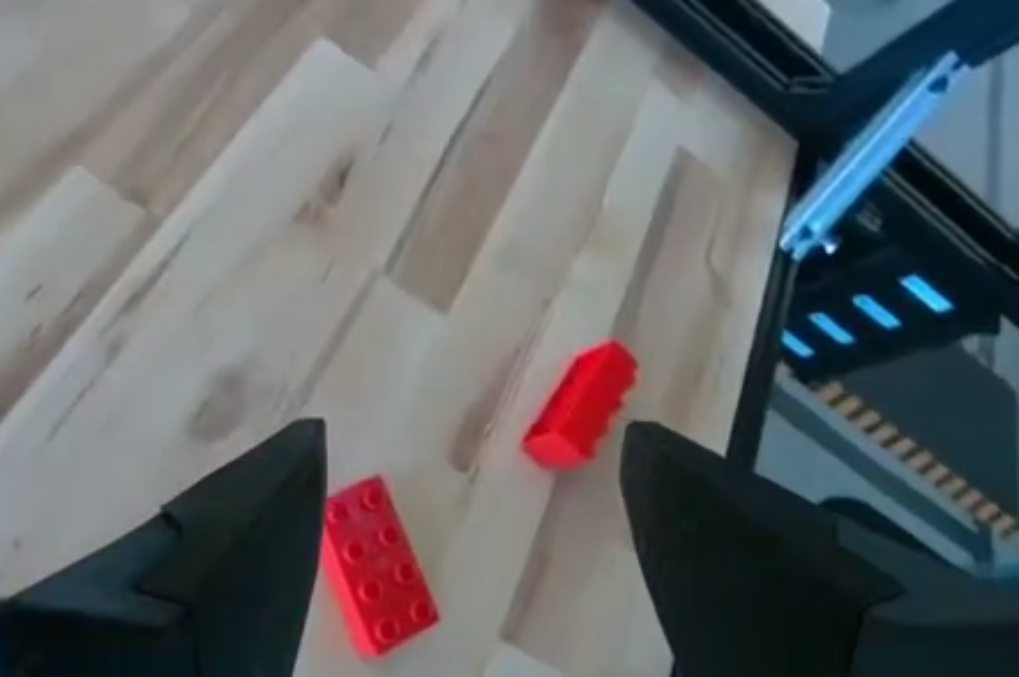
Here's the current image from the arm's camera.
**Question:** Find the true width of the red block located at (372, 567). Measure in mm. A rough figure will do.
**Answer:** Roughly 33 mm.

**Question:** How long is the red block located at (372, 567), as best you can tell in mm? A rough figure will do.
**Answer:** 62 mm or so.

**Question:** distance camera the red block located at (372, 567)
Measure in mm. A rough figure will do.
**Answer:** I'd say 292 mm.

